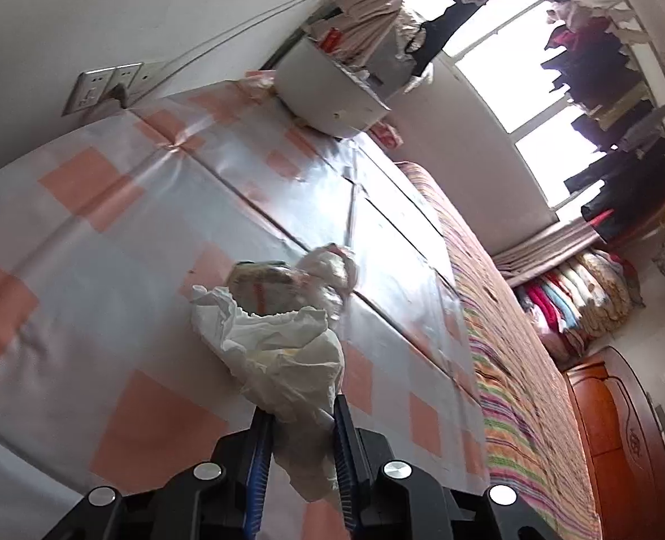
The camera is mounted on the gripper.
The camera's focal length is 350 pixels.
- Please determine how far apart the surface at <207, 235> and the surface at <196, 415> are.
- 12.7 centimetres
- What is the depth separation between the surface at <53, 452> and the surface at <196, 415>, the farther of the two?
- 6.1 centimetres
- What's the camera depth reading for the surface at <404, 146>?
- 251.7 centimetres
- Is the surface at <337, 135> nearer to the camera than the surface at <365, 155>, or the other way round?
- The surface at <337, 135>
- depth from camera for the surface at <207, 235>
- 23.0 centimetres
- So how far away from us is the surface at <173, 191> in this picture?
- 22.7 centimetres
